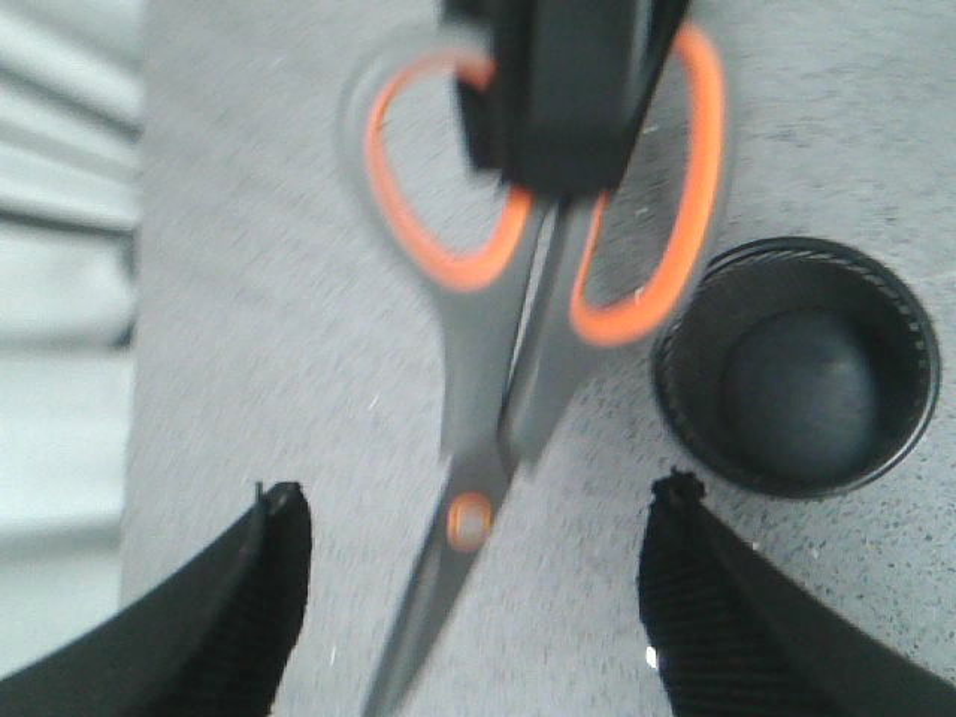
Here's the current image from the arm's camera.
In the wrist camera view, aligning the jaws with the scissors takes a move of 0.3 inches to the right and 0.3 inches up.
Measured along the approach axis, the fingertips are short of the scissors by 1.7 inches.
